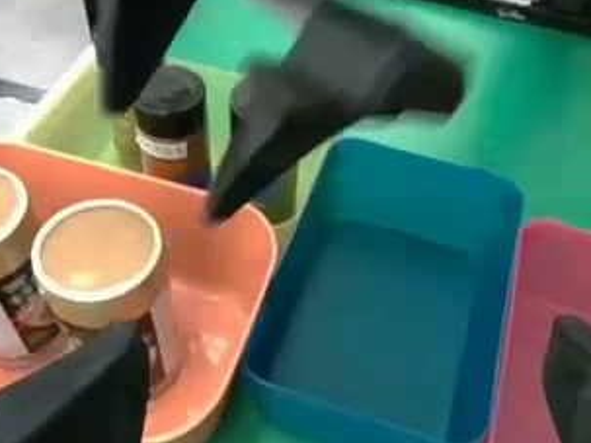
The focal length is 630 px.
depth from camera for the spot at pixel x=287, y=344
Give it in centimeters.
about 39.0 cm
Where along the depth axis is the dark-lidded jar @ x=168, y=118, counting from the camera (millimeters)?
about 369 mm
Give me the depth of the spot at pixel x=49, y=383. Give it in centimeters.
about 7.9 cm
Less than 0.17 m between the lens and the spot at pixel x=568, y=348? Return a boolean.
true
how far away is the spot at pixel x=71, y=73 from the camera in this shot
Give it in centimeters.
about 46.4 cm
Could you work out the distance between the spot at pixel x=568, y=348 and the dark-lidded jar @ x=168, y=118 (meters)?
about 0.307 m
